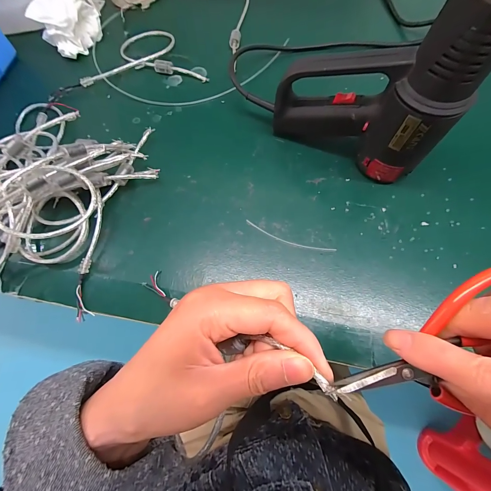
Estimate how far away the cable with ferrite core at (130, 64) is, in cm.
40.7
